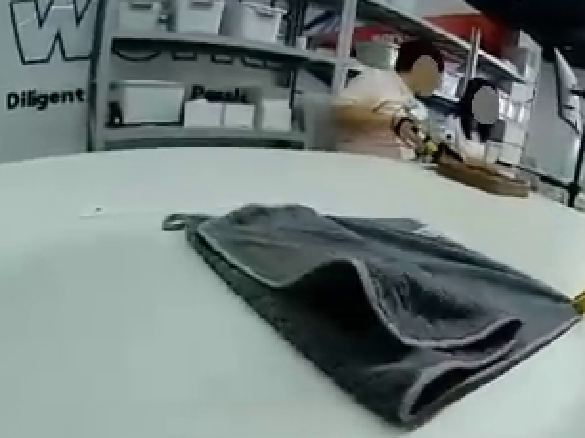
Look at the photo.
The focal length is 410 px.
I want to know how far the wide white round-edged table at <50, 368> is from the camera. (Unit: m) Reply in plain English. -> Its depth is about 0.21 meters.
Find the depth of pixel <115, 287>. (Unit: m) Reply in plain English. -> It's roughly 0.32 meters from the lens.
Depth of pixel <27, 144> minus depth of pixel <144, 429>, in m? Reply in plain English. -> Roughly 2.35 meters.
